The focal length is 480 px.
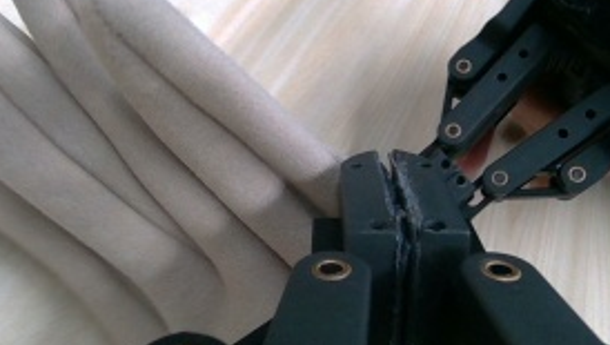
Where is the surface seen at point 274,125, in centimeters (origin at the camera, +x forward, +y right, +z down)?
(11.1, -0.7, -1.1)

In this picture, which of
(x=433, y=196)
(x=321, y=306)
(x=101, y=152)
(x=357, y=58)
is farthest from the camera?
(x=357, y=58)

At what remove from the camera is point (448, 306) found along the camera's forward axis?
78mm

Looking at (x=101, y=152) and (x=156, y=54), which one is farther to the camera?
(x=101, y=152)

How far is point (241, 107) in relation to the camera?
0.358 ft

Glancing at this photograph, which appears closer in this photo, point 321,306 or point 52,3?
point 321,306

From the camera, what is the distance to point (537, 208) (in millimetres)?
233

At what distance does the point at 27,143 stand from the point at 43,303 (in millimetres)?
42

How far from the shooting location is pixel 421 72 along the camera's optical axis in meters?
0.251

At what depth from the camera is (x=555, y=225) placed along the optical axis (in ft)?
0.759

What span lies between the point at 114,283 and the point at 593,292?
209mm

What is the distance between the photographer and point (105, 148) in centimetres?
13.2

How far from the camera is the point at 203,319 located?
0.122 m

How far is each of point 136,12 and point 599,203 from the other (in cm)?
25.5

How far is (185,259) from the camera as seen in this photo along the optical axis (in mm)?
126

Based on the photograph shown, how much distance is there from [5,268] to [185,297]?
0.164 ft

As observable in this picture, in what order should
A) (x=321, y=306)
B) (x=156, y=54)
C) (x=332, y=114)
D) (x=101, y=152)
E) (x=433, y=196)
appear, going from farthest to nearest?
(x=332, y=114) → (x=101, y=152) → (x=156, y=54) → (x=433, y=196) → (x=321, y=306)

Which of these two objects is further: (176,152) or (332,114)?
(332,114)

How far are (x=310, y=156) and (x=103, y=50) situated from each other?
5.4 cm

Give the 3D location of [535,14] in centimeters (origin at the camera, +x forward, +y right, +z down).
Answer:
(15.9, 7.9, -5.5)

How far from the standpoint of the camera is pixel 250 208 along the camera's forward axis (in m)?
0.113

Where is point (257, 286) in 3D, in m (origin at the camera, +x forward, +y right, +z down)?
(0.119, -0.011, 0.028)

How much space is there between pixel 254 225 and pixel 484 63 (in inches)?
3.89
